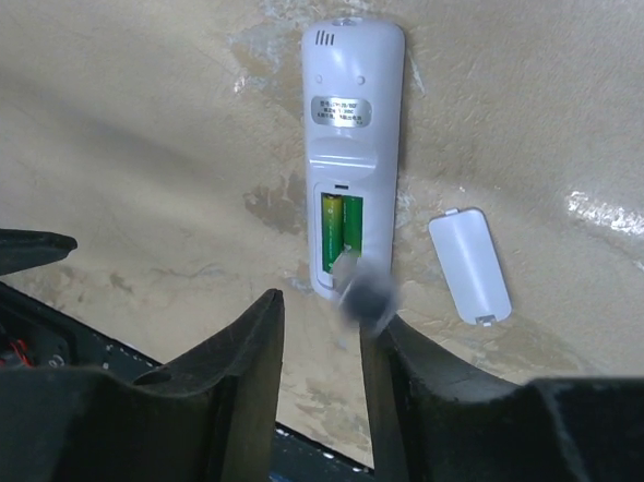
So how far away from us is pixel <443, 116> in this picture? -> 19.1 centimeters
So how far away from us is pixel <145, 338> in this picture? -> 35.6 centimeters
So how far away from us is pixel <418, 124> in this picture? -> 19.7 centimeters
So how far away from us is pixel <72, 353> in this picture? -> 39.3 centimeters
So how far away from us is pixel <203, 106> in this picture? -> 23.5 centimeters
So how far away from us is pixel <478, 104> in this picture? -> 18.4 centimeters
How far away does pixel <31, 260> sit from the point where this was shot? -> 15.0 centimeters
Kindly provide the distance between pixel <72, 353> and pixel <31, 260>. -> 29.2 centimeters
